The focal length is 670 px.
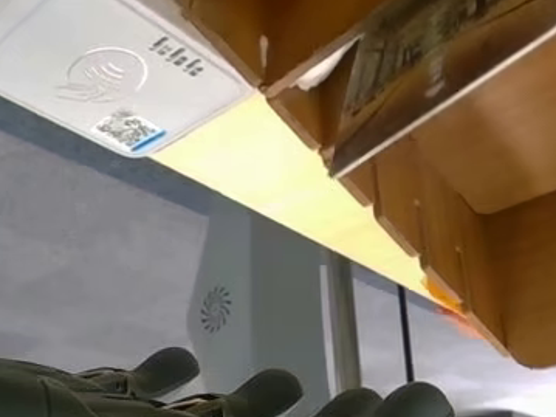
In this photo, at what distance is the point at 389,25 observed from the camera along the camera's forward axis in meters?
0.165

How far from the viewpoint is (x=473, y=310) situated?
0.722 feet

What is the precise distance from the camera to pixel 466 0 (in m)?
0.139

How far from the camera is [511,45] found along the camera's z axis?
11.5cm

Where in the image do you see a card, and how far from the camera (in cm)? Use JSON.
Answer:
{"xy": [451, 39], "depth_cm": 13.1}

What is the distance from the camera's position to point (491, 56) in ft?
0.382
